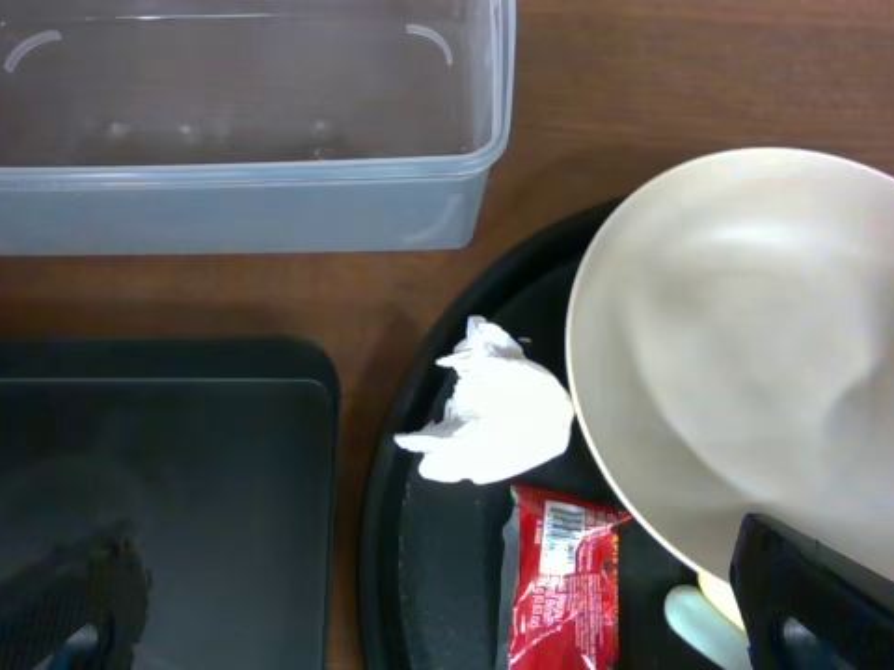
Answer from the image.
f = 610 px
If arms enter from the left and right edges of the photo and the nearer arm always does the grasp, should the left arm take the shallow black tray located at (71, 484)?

yes

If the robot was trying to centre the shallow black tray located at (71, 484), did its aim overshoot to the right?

yes

